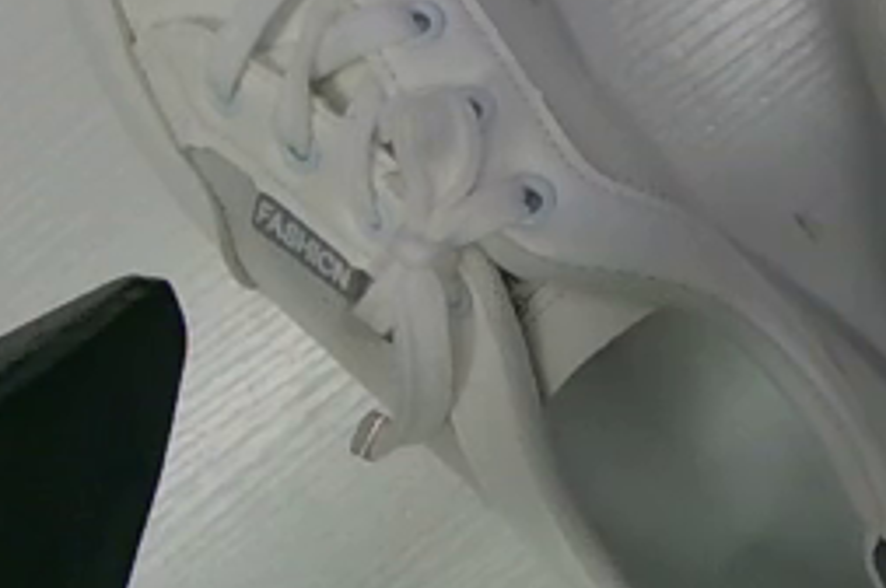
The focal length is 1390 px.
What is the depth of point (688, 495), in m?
0.286
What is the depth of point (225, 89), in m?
0.249
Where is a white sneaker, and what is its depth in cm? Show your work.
Position in the image: (337, 57)
Endpoints: (354, 374), (629, 130)
Size in the image = √((629 − 354)² + (374 − 130)²) = 368 px
True size ≈ 6.8 cm
Depth = focal length × true size / size in the image = 1390 × 6.8 / 368 = 25.7 cm
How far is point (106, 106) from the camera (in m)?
0.312
